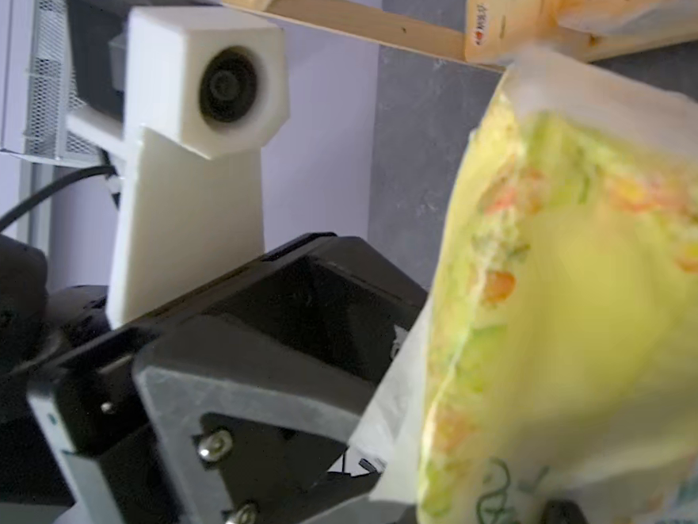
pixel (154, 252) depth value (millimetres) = 158
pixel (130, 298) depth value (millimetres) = 161
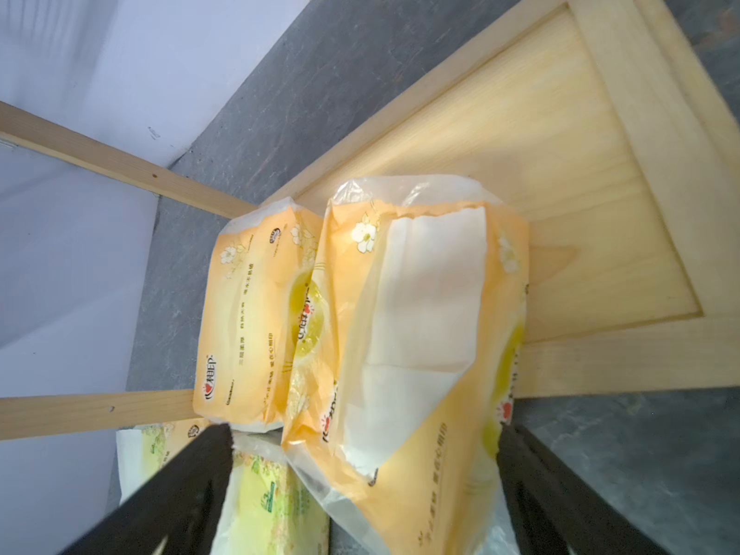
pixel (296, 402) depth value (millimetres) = 161
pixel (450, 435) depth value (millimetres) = 111
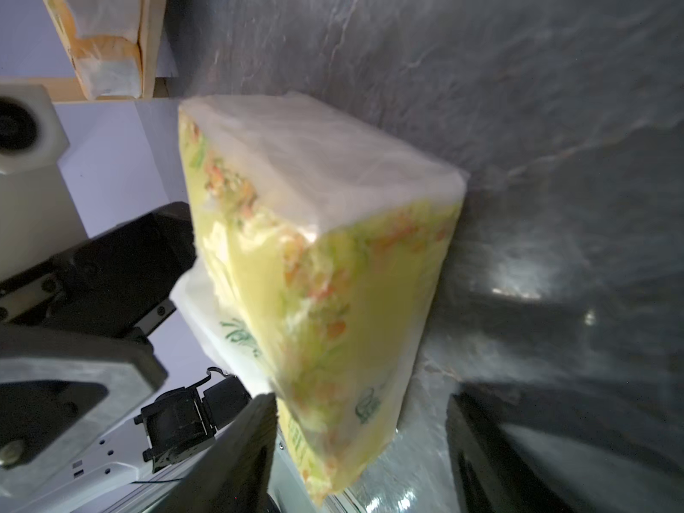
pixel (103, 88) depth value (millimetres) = 232
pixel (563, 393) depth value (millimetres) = 65
